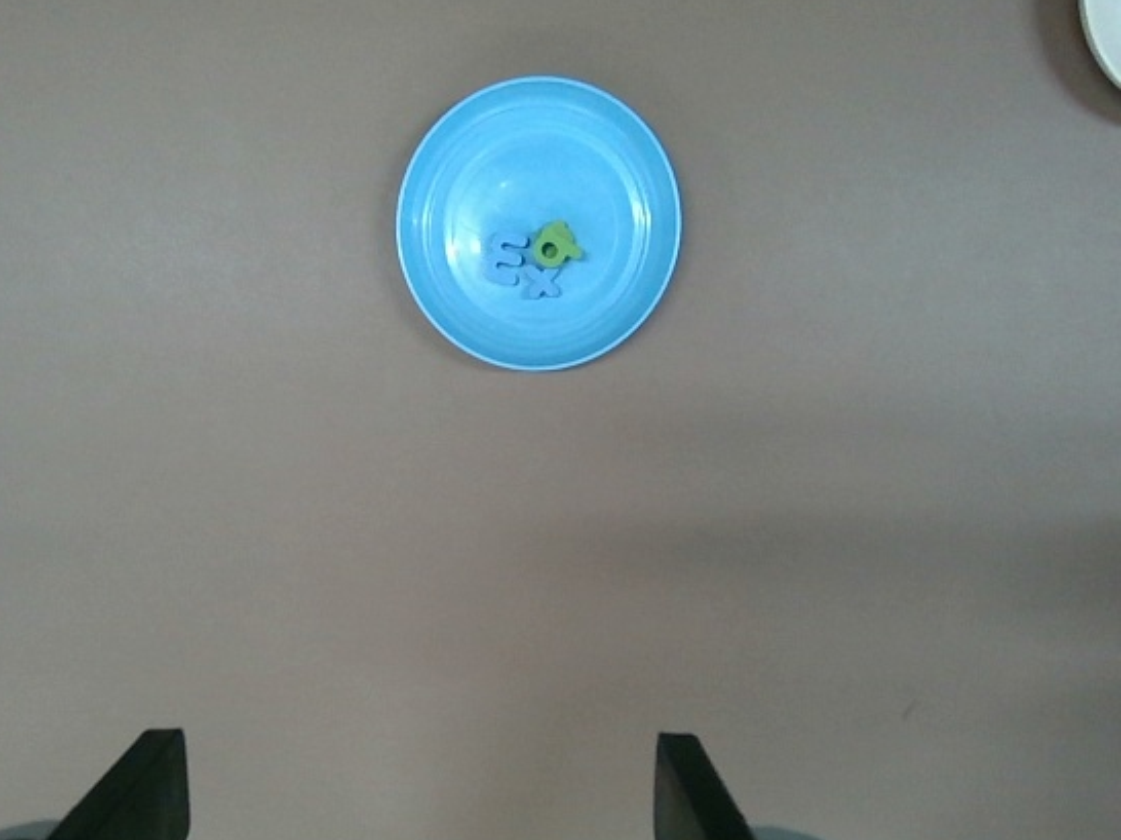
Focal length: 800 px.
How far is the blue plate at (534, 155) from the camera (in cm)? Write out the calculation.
Actual size ≈ 19.7 cm
Edge pixels: (539, 79), (539, 368)
Apparent size = 368 - 79 = 289 px
Distance = focal length * actual size / apparent size = 800 * 19.7 / 289 = 54.5 cm
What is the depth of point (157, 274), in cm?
59.3
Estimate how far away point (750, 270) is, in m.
0.58
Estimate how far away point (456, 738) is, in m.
0.66
